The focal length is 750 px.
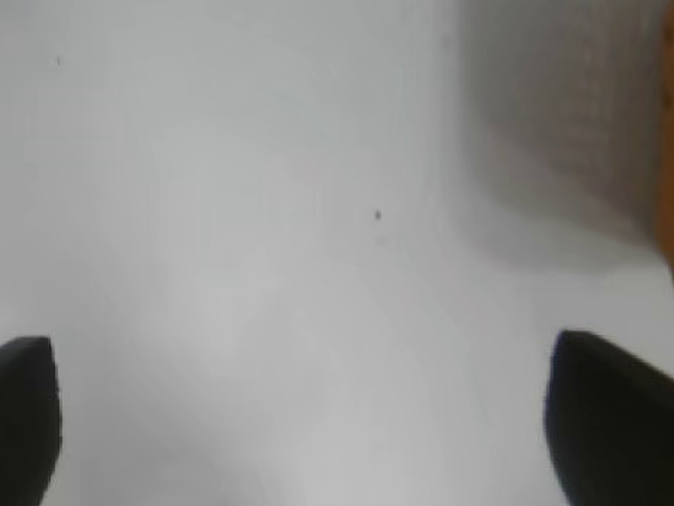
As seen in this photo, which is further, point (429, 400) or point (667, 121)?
point (429, 400)

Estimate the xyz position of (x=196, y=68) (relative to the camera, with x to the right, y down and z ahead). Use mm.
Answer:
(-57, -74, 298)

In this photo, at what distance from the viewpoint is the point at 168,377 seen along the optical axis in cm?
32.8

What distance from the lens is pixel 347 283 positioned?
322 millimetres

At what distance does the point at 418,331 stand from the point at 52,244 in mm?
160

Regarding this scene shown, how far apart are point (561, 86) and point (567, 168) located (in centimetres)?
3.4

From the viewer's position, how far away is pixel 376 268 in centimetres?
32.1

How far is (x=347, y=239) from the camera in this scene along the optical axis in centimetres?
31.7

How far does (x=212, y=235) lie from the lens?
0.313 meters

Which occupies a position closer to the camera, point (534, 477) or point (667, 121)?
point (667, 121)

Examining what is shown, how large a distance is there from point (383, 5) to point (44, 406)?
0.227m

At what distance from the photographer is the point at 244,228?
0.314m

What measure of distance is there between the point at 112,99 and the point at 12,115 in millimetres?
41

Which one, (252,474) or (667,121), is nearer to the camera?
(667,121)

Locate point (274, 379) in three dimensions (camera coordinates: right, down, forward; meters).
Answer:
(-0.028, 0.055, 0.330)

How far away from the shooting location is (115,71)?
0.972ft

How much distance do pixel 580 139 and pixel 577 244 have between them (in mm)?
44

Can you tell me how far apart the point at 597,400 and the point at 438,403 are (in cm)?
23.3

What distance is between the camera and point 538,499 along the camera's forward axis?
0.351 meters

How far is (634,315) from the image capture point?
331 millimetres

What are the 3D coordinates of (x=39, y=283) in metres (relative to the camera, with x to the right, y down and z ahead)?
(-0.126, 0.013, 0.314)
